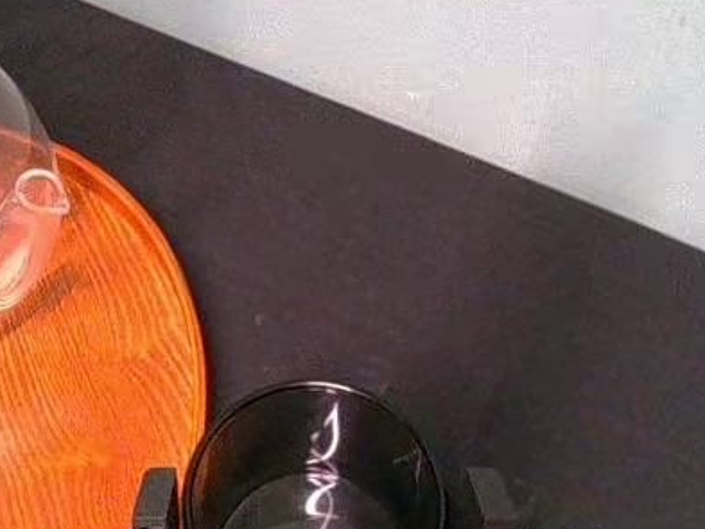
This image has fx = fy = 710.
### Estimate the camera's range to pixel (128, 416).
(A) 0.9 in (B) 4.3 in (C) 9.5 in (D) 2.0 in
(C)

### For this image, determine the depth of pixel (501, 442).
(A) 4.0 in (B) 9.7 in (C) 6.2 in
(B)

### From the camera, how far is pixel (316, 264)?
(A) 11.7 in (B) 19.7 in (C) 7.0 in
(A)

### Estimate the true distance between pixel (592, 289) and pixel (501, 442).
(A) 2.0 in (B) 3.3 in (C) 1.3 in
(B)

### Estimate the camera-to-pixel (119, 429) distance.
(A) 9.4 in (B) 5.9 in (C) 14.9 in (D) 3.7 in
(A)

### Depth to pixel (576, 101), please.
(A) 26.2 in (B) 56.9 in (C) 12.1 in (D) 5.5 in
(C)

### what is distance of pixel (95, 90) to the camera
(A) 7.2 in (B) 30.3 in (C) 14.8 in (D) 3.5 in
(C)

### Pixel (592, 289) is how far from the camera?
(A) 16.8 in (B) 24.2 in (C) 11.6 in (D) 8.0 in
(C)

